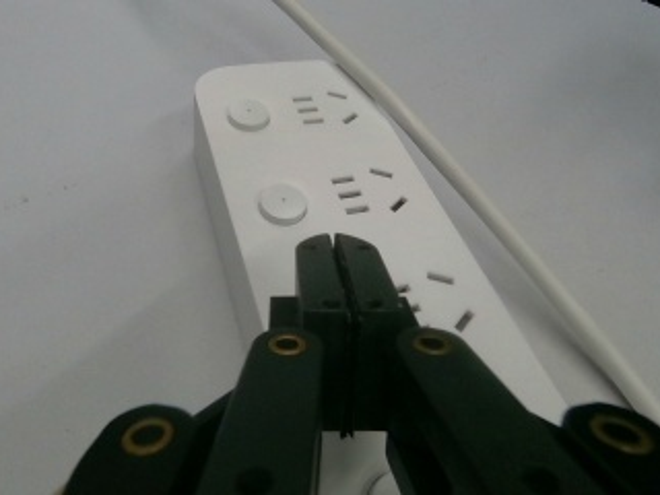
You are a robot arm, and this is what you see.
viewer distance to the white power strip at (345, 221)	13.6 cm
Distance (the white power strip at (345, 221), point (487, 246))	7.3 cm
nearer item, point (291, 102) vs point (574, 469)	Point (574, 469)
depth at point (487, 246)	18.2 cm
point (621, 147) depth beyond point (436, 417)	17.9 cm
